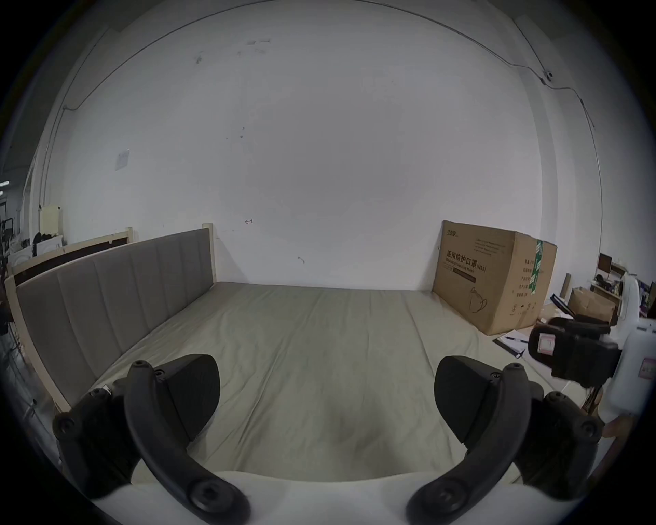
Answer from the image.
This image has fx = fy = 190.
Find the real distance, not the image one, between point 431,158 and point 290,117.
92.8 centimeters

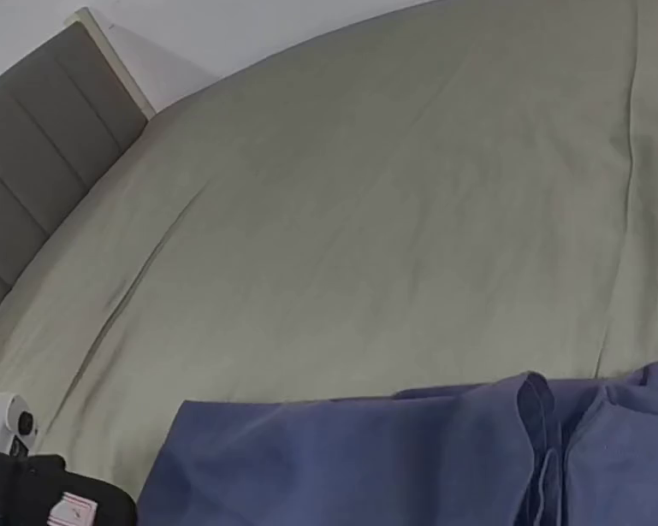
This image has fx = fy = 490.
Find the real distance, not the image one, between point 331,430 and point 406,422.
4.2 centimeters

